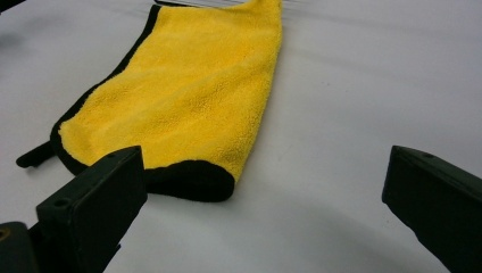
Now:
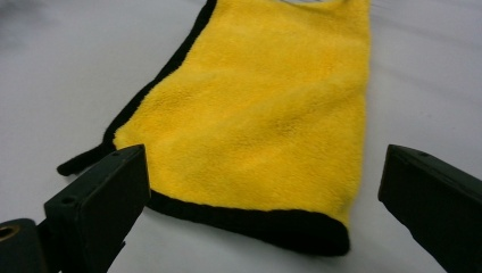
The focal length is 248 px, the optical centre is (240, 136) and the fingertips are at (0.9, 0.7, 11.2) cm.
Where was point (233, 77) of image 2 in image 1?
[164, 73]
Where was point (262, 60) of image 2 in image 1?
[189, 57]
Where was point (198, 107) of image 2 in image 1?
[133, 99]
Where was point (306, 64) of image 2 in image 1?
[224, 54]
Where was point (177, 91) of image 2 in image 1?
[116, 89]
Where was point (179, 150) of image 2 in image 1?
[111, 133]
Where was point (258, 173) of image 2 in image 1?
[169, 141]
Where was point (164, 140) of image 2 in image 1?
[103, 128]
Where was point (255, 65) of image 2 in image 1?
[183, 61]
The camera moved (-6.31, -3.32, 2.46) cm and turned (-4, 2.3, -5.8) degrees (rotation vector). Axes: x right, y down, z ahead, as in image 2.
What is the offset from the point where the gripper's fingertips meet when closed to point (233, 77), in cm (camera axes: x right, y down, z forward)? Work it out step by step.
Same point in image 1: (164, 73)
Lens distortion: small
Without the rotation = (164, 73) rotated by (4, -2.3, 5.8) degrees = (159, 45)
Parallax in x = 159 - 233 = -74 px
Pixels from centre = 159 - 240 = -81 px
Depth = (focal length * move right - pixels from centre * move ahead) / parallax = (248 * (-6.31) - (-81) * 2.46) / (-74) = (-1564.88 - (-199.26)) / (-74) = -1365.62 / (-74) = 18.5 cm
Right of the camera = (x - centre x) * depth / focal length = (233 - 240) * 18.5 / 248 = -0.5 cm
Down from the camera = (y - centre y) * depth / focal length = (77 - 136) * 18.5 / 248 = -4.4 cm
From the fingertips = (right, down, depth) - fingertips = (-0.5, -4.4, 18.5) - (0.9, 0.7, 11.2) = (-1.4, -5.1, 7.3) cm
Between the fingers? no
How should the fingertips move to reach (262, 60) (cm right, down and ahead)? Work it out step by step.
Same point in image 1: (189, 57)
Lens distortion: small
Without the rotation = (189, 57) rotated by (4, -2.3, 5.8) degrees = (187, 31)
Parallax in x = 187 - 262 = -75 px
Pixels from centre = 187 - 240 = -53 px
Depth = (focal length * move right - pixels from centre * move ahead) / parallax = (248 * (-6.31) - (-53) * 2.46) / (-75) = (-1564.88 - (-130.38)) / (-75) = -1434.5 / (-75) = 19.1 cm
Right of the camera = (x - centre x) * depth / focal length = (262 - 240) * 19.1 / 248 = 1.7 cm
Down from the camera = (y - centre y) * depth / focal length = (60 - 136) * 19.1 / 248 = -5.9 cm
From the fingertips = (right, down, depth) - fingertips = (1.7, -5.9, 19.1) - (0.9, 0.7, 11.2) = (0.8, -6.6, 7.9) cm
Between the fingers? no
